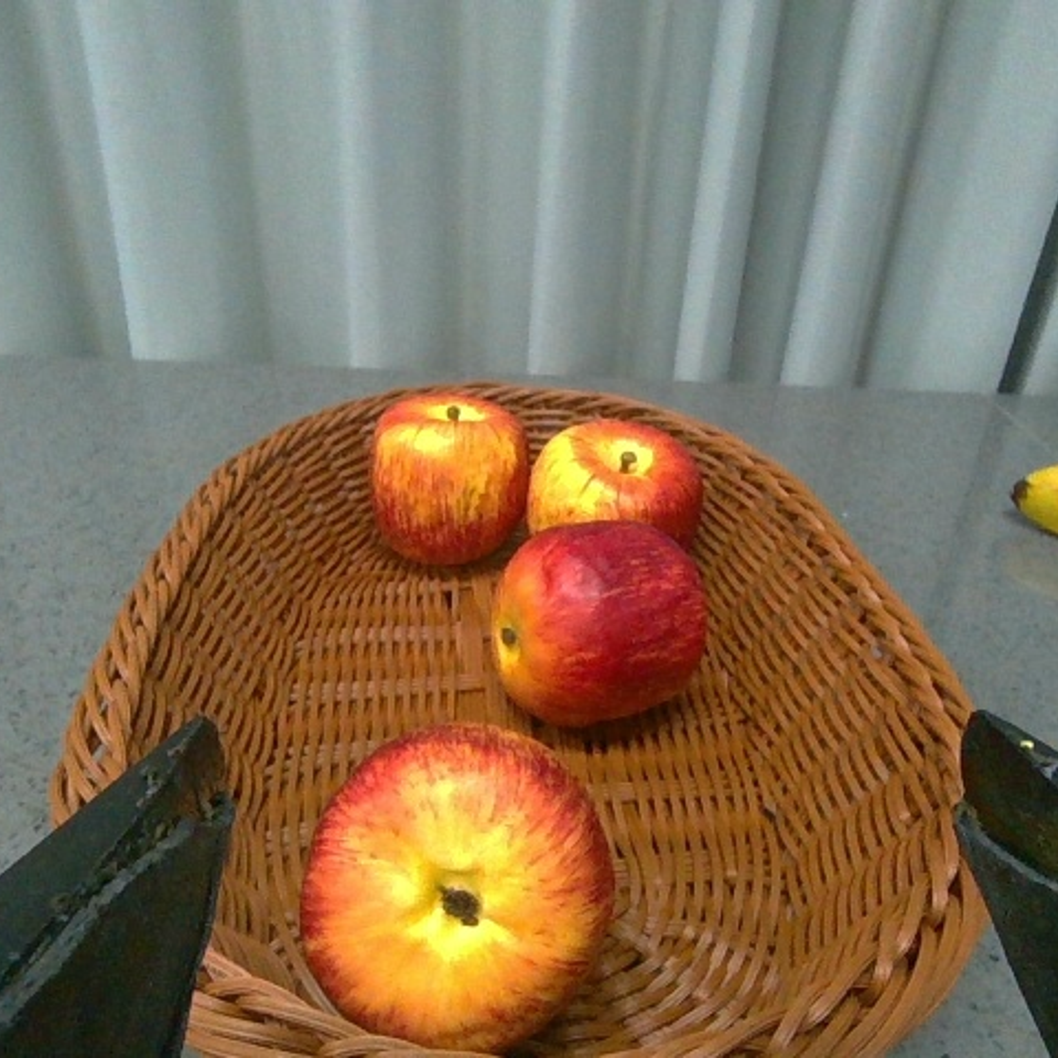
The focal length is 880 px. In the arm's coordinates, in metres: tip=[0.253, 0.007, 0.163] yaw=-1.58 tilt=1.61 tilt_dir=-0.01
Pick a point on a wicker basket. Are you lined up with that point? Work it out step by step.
Wicker basket: pixel (799, 909)
Going straight down, the gripper lands: below the image
Gap right in the image ≈ 0.077 m
Gap up in the image ≈ 0.084 m
Image right, in the arm's axes = (cos(yaw), sin(yaw)) = (cos(-1.58), sin(-1.58)) = (-0.009, -1.000)
Image up, in the arm's axes = (-sin(yaw), cos(yaw)) = (1.000, -0.009)
Move = gap right × image right + gap up × image up = 0.077 × (-0.009, -1.000) + 0.084 × (1.000, -0.009) = (0.083, -0.078) m
Goal = tip + move = (0.253, 0.007) + (0.083, -0.078) = (0.336, -0.071) m
Distance to move = √(0.083² + (-0.078)²) = 0.114 m
Lined up (within 0.02 m)? 0.114 ≥ 0.02, so no
